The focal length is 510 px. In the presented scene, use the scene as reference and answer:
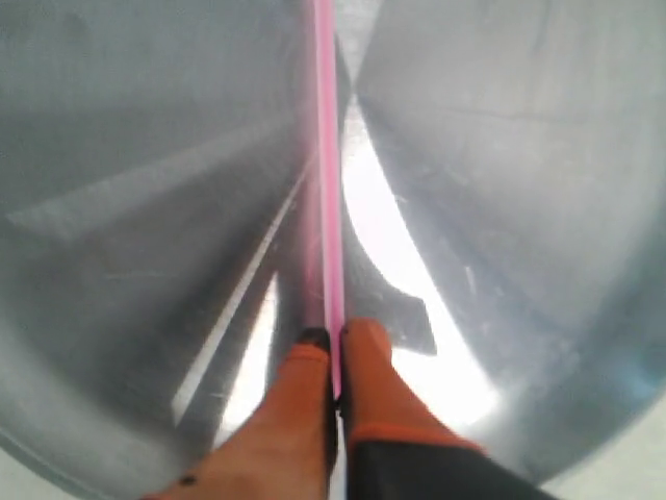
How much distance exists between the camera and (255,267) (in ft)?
0.503

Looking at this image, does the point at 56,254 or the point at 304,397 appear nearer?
the point at 304,397

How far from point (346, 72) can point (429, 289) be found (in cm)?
7.2

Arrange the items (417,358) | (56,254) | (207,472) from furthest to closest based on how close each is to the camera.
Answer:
1. (417,358)
2. (56,254)
3. (207,472)

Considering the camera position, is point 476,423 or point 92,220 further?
point 476,423

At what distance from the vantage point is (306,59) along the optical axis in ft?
0.500

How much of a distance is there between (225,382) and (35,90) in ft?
0.319

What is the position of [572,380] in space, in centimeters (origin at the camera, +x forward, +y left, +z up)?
(17.2, -8.0, -5.1)

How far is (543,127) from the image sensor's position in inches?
6.64

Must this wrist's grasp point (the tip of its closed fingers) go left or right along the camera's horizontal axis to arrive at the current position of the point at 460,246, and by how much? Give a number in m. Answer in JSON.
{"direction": "right", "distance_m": 0.040}

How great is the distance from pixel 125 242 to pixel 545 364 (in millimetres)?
139

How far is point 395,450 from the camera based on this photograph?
0.069 metres

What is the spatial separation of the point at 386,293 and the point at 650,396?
94 millimetres

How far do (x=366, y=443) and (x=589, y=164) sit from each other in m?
0.139

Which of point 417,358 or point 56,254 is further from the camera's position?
point 417,358

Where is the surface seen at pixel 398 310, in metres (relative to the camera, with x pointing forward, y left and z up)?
(0.163, -0.021, -0.026)

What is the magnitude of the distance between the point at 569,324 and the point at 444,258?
0.165 ft

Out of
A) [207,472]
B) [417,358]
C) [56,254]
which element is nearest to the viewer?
[207,472]

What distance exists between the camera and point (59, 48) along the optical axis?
0.141 metres

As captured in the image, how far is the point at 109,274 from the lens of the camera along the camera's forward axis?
14.7 cm

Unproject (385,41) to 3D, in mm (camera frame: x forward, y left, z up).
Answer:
(157, -16, 57)

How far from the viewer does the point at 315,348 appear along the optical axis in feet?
0.333

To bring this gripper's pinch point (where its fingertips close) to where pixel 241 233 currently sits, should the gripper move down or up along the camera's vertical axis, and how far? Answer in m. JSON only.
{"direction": "up", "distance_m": 0.032}

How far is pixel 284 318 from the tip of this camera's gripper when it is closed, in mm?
39

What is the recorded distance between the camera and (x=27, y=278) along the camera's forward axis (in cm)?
14.0

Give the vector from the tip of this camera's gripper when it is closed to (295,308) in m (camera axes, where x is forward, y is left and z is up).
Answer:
(0.035, 0.013, 0.009)

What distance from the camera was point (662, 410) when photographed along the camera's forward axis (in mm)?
183
